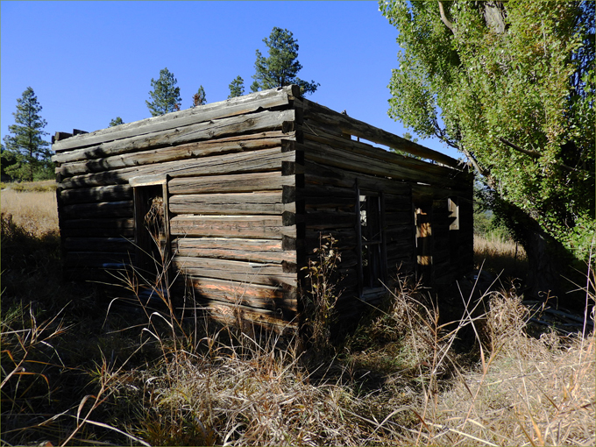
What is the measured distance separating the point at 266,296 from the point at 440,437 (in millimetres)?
3017

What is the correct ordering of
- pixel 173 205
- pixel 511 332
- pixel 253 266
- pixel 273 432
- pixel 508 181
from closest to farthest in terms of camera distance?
pixel 273 432, pixel 511 332, pixel 253 266, pixel 173 205, pixel 508 181

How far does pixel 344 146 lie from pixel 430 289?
438 cm

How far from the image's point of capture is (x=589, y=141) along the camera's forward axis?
6625 millimetres

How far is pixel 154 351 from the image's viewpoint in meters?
4.50

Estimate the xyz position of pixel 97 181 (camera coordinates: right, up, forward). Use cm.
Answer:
(-420, 87, 757)

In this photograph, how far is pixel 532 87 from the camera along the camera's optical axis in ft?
22.4

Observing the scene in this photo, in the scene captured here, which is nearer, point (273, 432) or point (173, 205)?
point (273, 432)

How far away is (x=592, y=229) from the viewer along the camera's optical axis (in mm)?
6809

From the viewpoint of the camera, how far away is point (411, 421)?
355 centimetres

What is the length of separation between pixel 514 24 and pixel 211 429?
8457 millimetres

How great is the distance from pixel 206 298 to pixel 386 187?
3.93 metres

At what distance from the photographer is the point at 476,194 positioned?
35.3ft

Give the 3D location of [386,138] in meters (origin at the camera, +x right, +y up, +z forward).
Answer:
(1.70, 1.62, 6.90)

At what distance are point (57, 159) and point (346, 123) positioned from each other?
673cm

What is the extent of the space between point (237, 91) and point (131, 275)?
23.0 metres

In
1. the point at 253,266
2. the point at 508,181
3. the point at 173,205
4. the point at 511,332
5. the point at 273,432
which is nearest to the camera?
the point at 273,432

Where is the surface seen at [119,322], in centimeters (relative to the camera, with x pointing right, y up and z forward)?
(-304, -168, 614)

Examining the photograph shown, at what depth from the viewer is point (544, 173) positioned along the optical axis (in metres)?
7.02

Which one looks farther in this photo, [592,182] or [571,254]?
[571,254]

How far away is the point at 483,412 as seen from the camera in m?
2.89

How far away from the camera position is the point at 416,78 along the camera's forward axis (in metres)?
10.5

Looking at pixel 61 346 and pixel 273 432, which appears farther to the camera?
pixel 61 346
